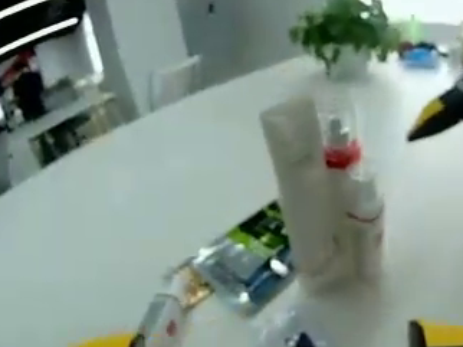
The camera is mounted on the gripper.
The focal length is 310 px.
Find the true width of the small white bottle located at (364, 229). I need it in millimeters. roughly 33 mm
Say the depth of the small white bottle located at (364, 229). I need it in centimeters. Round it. I'd estimate 25 cm.
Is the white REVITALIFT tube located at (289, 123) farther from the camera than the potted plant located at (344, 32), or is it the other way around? Farther: the potted plant
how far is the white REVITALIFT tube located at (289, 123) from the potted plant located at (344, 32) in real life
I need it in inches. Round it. Straight line: 34 in.
